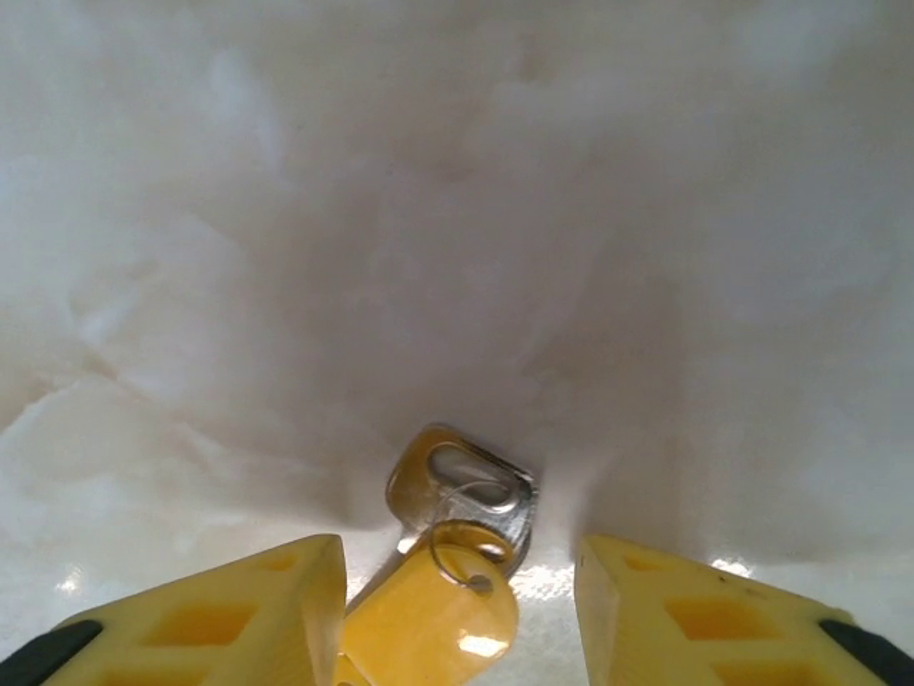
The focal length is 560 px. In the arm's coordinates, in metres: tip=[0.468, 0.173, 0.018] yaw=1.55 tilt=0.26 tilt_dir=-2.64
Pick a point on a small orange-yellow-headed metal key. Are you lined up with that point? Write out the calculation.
Small orange-yellow-headed metal key: pixel (436, 608)
Spot straight below the gripper: (462, 556)
Gap right in the image ≈ -0.005 m
Gap up in the image ≈ -0.009 m
Image right, in the arm's axes = (cos(yaw), sin(yaw)) = (cos(1.55), sin(1.55)) = (0.021, 1.000)
Image up, in the arm's axes = (-sin(yaw), cos(yaw)) = (-1.000, 0.021)
Move = gap right × image right + gap up × image up = -0.005 × (0.021, 1.000) + (-0.009) × (-1.000, 0.021) = (0.009, -0.005) m
New position = tip + move = (0.468, 0.173) + (0.009, -0.005) = (0.477, 0.168) m
Distance to move = √(0.009² + (-0.005)²) = 0.010 m
Lined up (within 0.02 m)? 0.010 < 0.02, so yes
